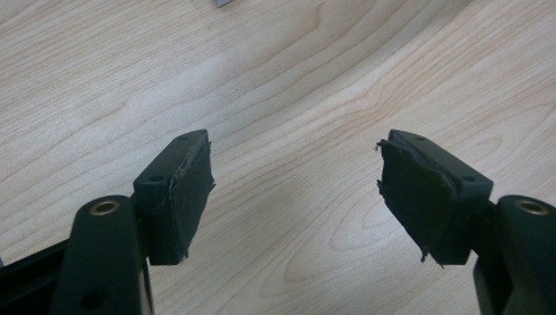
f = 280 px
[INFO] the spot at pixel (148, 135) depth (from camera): 158 mm.
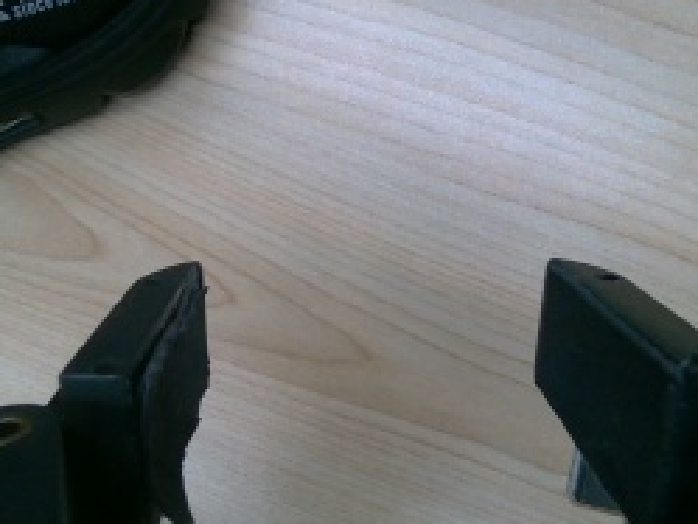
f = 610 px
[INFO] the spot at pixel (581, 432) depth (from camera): 91 mm.
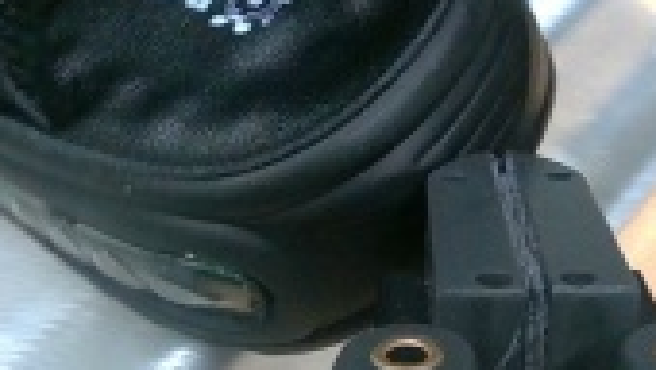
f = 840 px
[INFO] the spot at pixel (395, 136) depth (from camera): 104 mm.
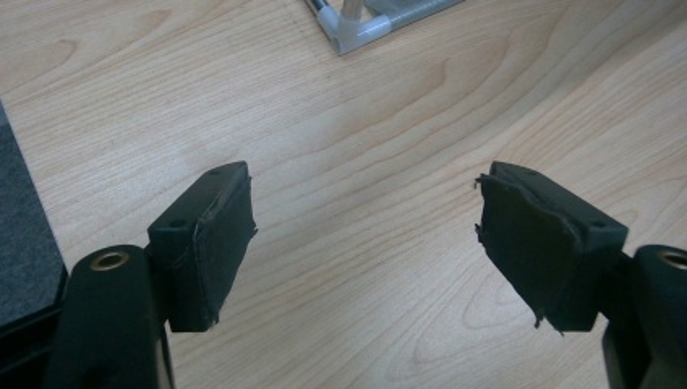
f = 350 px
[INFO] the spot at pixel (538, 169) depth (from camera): 198 mm.
